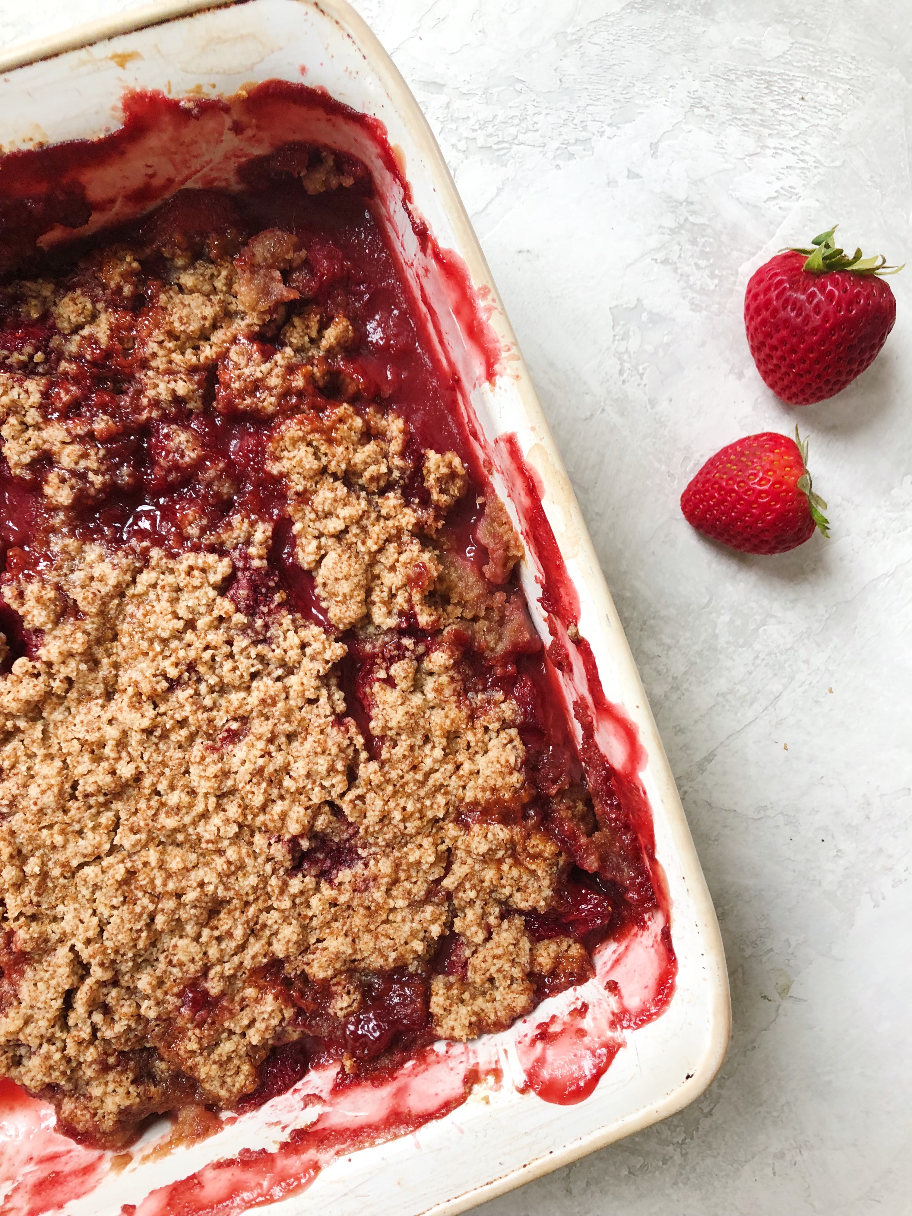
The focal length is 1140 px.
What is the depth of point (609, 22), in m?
0.28
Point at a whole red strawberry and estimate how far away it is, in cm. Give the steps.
Position in the image: (817, 319)
Edges: (775, 393), (857, 249)
Size in pixels = sqrt((857 - 775)^2 + (393 - 249)^2) = 166 px
Actual size ≈ 3.9 cm
Distance = focal length * actual size / size in pixels = 1140 * 3.9 / 166 = 26.8 cm
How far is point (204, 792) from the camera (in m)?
0.24
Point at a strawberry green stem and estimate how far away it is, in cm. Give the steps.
Position in the image: (809, 489)
Edges: (795, 427), (824, 535)
Size in pixels = sqrt((824 - 795)^2 + (535 - 427)^2) = 112 px
Actual size ≈ 2.7 cm
Distance = focal length * actual size / size in pixels = 1140 * 2.7 / 112 = 27.5 cm
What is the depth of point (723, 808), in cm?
29.0
